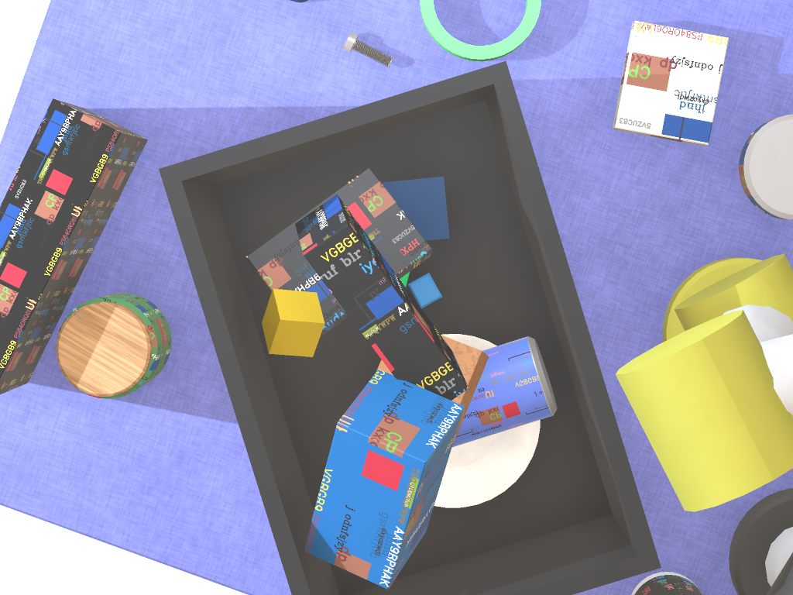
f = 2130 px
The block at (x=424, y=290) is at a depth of one hundred seventy-three centimetres.
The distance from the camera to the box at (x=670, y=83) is one hundred seventy-one centimetres.
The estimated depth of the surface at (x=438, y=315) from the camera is one hundred seventy-four centimetres.
